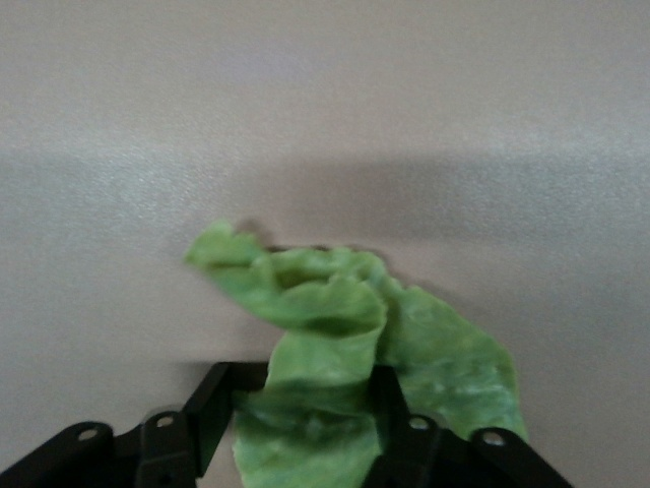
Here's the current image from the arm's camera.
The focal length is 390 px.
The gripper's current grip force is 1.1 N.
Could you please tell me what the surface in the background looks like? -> It is a plain, smooth, greyish-beige surface with a slight sheen.
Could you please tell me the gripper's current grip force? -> 1.1 N
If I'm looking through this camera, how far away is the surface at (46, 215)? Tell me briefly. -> Close to 136 mm.
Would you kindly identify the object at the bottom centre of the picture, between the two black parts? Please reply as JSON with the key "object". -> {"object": "green leaf"}
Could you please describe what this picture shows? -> A crumpled green leaf, which looks like lettuce, is held between the black fingers of a gripper above a plain greyish surface.
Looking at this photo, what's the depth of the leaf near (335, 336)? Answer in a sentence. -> It's roughly 134 mm from the lens.
